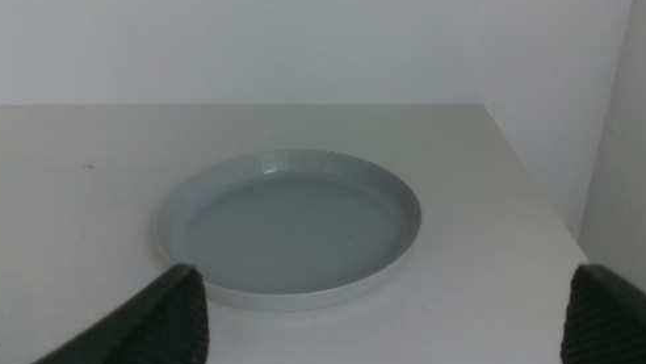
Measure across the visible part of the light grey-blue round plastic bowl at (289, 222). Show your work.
Real span ~ 18.3 cm
Edges: (155, 229), (418, 229)
Apparent span = 418 - 155 = 263 px
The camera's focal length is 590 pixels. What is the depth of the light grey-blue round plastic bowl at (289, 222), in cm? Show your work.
Distance = focal length * real span / apparent span = 590 * 18.3 / 263 = 41.1 cm
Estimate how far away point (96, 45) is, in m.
0.604
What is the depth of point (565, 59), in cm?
64.2
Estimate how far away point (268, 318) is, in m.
0.352
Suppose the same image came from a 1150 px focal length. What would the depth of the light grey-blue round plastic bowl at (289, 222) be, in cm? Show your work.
Distance = focal length * real span / apparent span = 1150 * 18.3 / 263 = 80.0 cm
